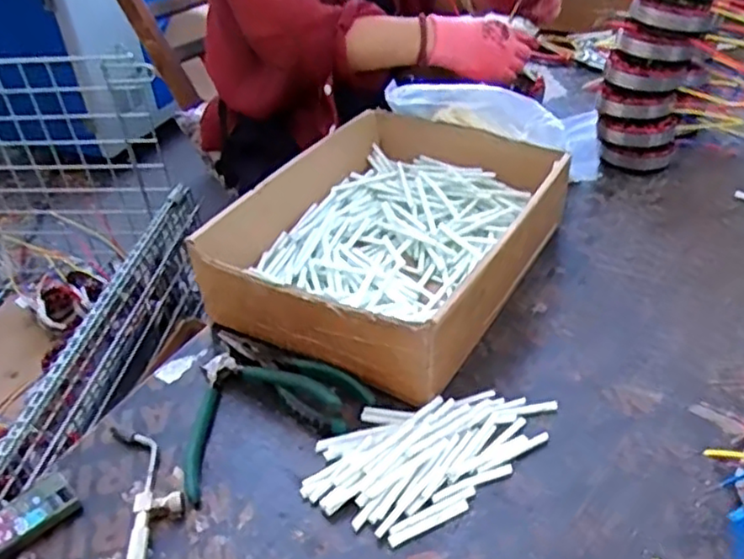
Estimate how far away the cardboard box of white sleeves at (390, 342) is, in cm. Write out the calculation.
Edge pixels: (192, 233), (474, 349)
Real size across the line of sight ~ 29.6 cm
Size in the image = sqrt((474 - 192)**2 + (349 - 233)**2) = 305 px
Focal length ~ 660 px
Depth = focal length * real size / size in the image = 660 * 29.6 / 305 = 64.1 cm
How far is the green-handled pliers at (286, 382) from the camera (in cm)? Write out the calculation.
Edge pixels: (185, 497), (335, 393)
Real size across the line of sight ~ 14.2 cm
Size in the image = sqrt((335 - 185)**2 + (497 - 393)**2) = 183 px
Depth = focal length * real size / size in the image = 660 * 14.2 / 183 = 51.2 cm
